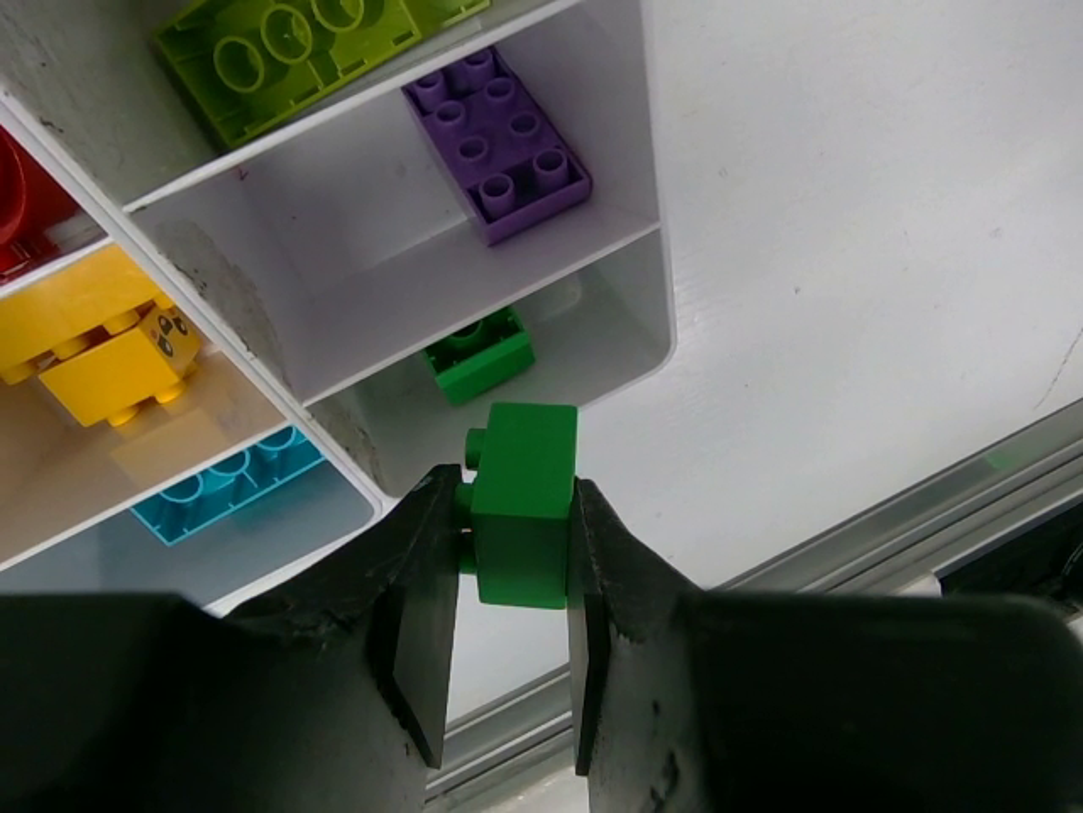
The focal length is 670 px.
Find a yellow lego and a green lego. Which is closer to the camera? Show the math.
Yellow lego: at (104, 385), depth: about 18.9 cm
Green lego: at (516, 500), depth: about 12.5 cm
Depths: 12.5 < 18.9
Answer: green lego
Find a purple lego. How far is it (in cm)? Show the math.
Pixel: (516, 173)
Edges: (448, 169), (545, 116)
Size in the image = sqrt((545 - 448)^2 + (169 - 116)^2) = 111 px
Real size: about 3.0 cm
Distance = focal length * real size / size in the image = 670 * 3.0 / 111 = 18.1 cm
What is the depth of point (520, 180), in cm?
18.1
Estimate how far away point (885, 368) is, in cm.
30.9
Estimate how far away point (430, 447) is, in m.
0.204
